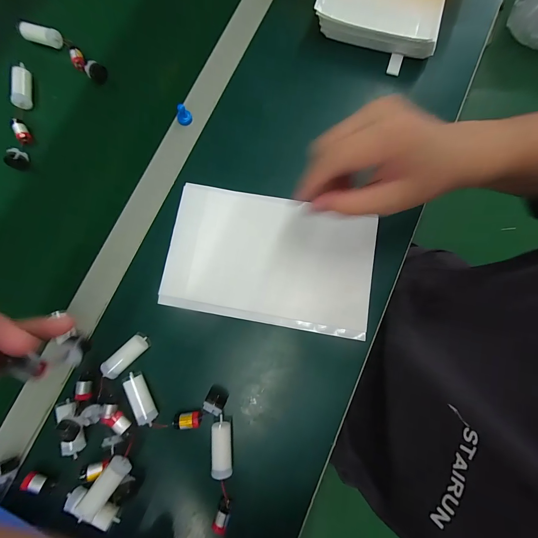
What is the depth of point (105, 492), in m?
0.277
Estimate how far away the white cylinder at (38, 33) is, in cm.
39.8
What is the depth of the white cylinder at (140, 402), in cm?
30.8
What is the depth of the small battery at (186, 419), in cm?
30.7
